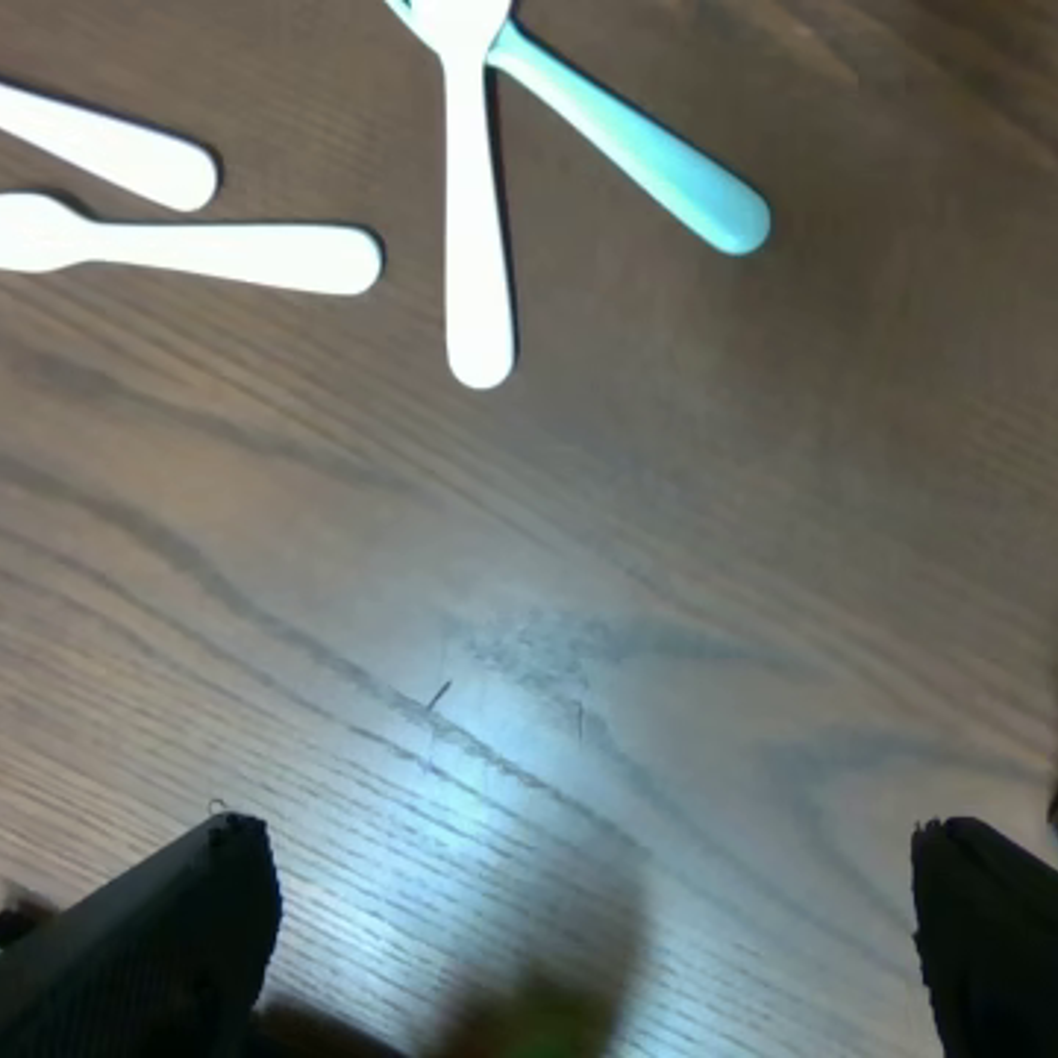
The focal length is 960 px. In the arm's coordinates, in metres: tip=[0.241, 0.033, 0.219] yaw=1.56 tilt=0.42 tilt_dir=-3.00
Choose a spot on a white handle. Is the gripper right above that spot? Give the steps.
White handle: at (136, 157)
Going straight down, the gripper lands at: (625, 601)
Error right in the picture ≈ -0.172 m
Error up in the picture ≈ 0.152 m
Picture right, in the arm's axes = (cos(yaw), sin(yaw)) = (cos(1.56), sin(1.56)) = (0.011, 1.000)
Picture up, in the arm's axes = (-sin(yaw), cos(yaw)) = (-1.000, 0.011)
Move = error right × picture right + error up × picture up = -0.172 × (0.011, 1.000) + 0.152 × (-1.000, 0.011) = (-0.154, -0.170) m
Goal = tip + move = (0.241, 0.033) + (-0.154, -0.170) = (0.087, -0.137) m
Length of the move = √((-0.154)² + (-0.170)²) = 0.229 m
Lined up (within 0.02 m)? 0.229 ≥ 0.02, so no
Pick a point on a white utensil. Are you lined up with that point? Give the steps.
White utensil: at (19, 233)
Going straight down, the gripper lands at: (625, 601)
Error right in the picture ≈ -0.216 m
Error up in the picture ≈ 0.127 m
Picture right, in the arm's axes = (cos(yaw), sin(yaw)) = (cos(1.56), sin(1.56)) = (0.011, 1.000)
Picture up, in the arm's axes = (-sin(yaw), cos(yaw)) = (-1.000, 0.011)
Move = error right × picture right + error up × picture up = -0.216 × (0.011, 1.000) + 0.127 × (-1.000, 0.011) = (-0.129, -0.215) m
Goal = tip + move = (0.241, 0.033) + (-0.129, -0.215) = (0.112, -0.182) m
Length of the move = √((-0.129)² + (-0.215)²) = 0.251 m
Lined up (within 0.02 m)? 0.251 ≥ 0.02, so no
